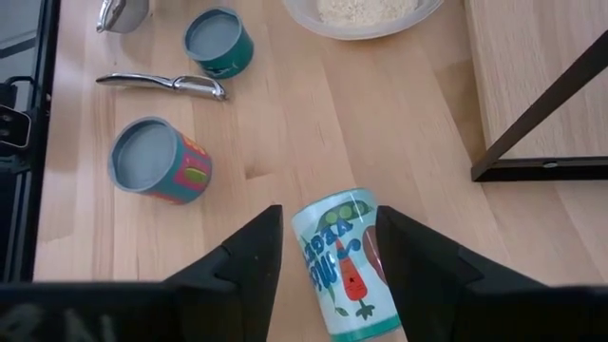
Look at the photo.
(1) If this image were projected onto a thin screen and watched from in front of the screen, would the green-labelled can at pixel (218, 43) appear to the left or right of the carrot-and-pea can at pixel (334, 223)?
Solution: left
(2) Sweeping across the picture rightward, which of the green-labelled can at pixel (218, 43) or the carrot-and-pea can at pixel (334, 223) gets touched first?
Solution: the green-labelled can
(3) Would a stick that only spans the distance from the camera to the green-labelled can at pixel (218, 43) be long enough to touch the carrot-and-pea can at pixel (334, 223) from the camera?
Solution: yes
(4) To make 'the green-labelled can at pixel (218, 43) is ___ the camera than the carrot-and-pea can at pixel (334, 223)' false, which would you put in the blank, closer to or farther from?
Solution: closer to
